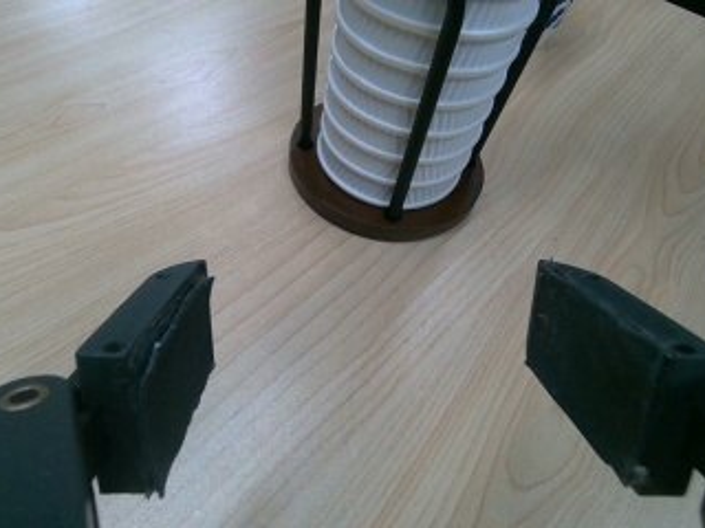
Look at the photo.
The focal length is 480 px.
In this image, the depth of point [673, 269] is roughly 26.2 centimetres.
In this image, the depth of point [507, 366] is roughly 21.0 centimetres.
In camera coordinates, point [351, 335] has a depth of 20.5 centimetres.
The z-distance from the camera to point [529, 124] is 31.9 centimetres.
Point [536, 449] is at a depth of 19.0 centimetres.
